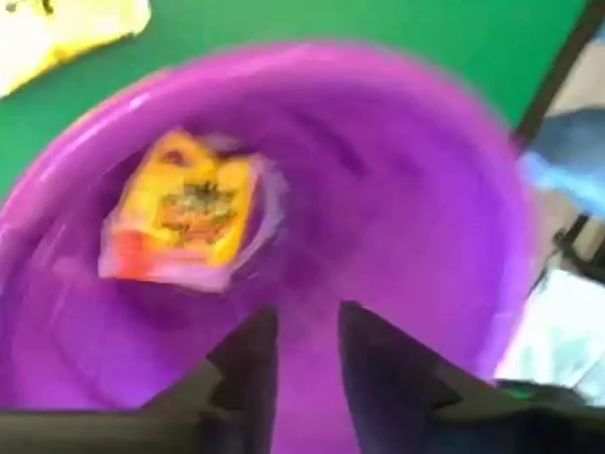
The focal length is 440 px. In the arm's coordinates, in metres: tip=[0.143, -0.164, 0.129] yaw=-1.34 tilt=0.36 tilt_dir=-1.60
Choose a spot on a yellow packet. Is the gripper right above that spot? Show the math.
Yellow packet: at (10, 38)
Going straight down, the gripper lands at: (231, 216)
Offset right in the picture ≈ -0.073 m
Offset up in the picture ≈ 0.066 m
Picture right, in the arm's axes = (cos(yaw), sin(yaw)) = (cos(-1.34), sin(-1.34)) = (0.229, -0.973)
Picture up, in the arm's axes = (-sin(yaw), cos(yaw)) = (0.973, 0.229)
Move = offset right * picture right + offset up * picture up = -0.073 * (0.229, -0.973) + 0.066 * (0.973, 0.229) = (0.048, 0.086) m
New position = tip + move = (0.143, -0.164) + (0.048, 0.086) = (0.191, -0.078) m
Length of the move = sqrt(0.048^2 + 0.086^2) = 0.098 m
Lined up (within 0.02 m)? 0.098 >= 0.02, so no
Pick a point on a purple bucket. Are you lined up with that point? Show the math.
Purple bucket: at (400, 241)
Going straight down, the gripper lands at: (231, 216)
Offset right in the picture ≈ 0.056 m
Offset up in the picture ≈ -0.005 m
Picture right, in the arm's axes = (cos(yaw), sin(yaw)) = (cos(-1.34), sin(-1.34)) = (0.229, -0.973)
Picture up, in the arm's axes = (-sin(yaw), cos(yaw)) = (0.973, 0.229)
Move = offset right * picture right + offset up * picture up = 0.056 * (0.229, -0.973) + (-0.005) * (0.973, 0.229) = (0.008, -0.056) m
New position = tip + move = (0.143, -0.164) + (0.008, -0.056) = (0.151, -0.220) m
Length of the move = sqrt(0.008^2 + (-0.056)^2) = 0.057 m
Lined up (within 0.02 m)? 0.057 >= 0.02, so no
